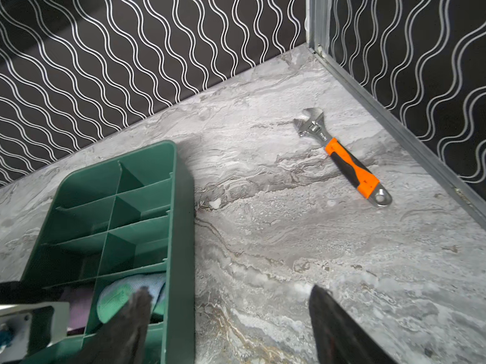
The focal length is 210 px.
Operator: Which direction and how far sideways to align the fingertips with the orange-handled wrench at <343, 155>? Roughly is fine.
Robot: Right: 17 centimetres.
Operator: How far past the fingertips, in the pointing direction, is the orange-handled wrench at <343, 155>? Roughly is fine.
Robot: ~22 centimetres.
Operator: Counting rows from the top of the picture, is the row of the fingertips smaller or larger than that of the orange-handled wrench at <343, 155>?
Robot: Larger.
